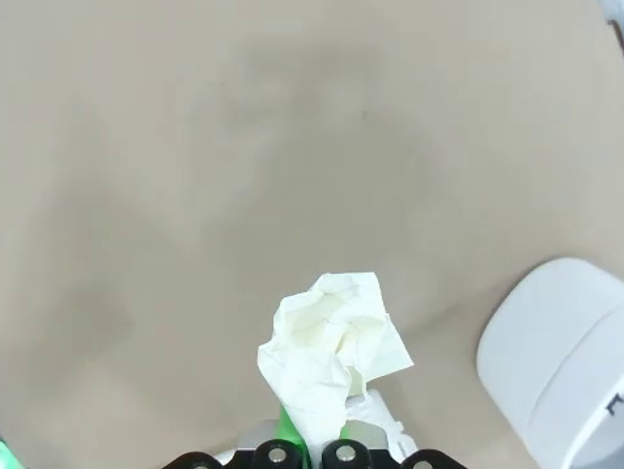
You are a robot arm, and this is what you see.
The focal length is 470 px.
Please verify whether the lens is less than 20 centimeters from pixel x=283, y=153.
No
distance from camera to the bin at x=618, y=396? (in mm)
Roughly 198 millimeters
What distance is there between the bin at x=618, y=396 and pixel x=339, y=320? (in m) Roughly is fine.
Roughly 0.18 meters
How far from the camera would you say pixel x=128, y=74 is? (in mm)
Roughly 272 millimeters
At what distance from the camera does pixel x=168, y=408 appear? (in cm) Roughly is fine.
Roughly 33 centimeters
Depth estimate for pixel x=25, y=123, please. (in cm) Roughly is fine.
Roughly 27 centimeters
